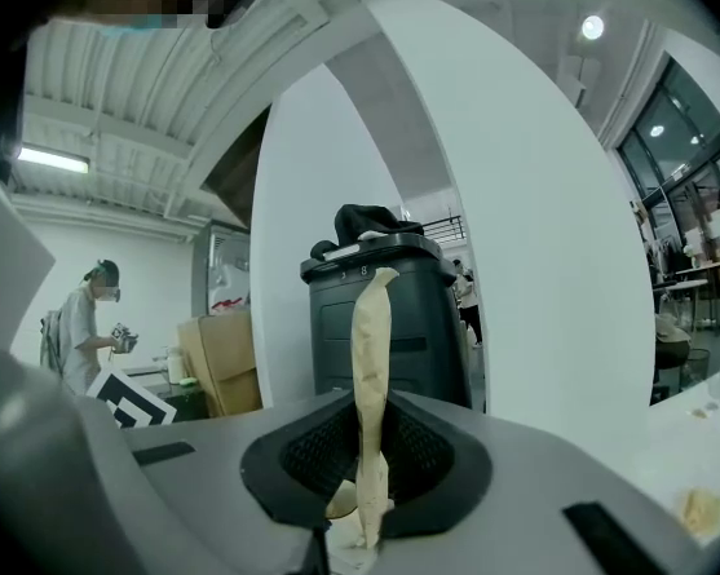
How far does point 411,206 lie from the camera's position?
610.3cm

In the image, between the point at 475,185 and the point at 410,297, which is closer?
the point at 475,185

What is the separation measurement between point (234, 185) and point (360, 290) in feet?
7.117

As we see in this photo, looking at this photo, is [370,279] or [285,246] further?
[285,246]

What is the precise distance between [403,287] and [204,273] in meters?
1.525

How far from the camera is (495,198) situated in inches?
6.83

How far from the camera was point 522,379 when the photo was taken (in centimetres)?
14.5

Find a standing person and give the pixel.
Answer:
[84,324]

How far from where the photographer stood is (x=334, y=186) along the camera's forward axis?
1.368m

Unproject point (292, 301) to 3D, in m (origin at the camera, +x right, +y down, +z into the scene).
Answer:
(-0.316, 0.066, 0.895)

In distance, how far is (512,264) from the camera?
16.3 centimetres

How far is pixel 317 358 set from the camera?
2.306 ft

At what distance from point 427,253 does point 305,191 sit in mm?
877

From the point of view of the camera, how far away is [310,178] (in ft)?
3.738

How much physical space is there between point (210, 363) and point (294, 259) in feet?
1.946

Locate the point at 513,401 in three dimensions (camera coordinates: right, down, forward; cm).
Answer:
(15.4, 11.5, 14.6)

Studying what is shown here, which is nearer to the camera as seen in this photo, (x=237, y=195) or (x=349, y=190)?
(x=349, y=190)

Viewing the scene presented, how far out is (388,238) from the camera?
53.5 cm
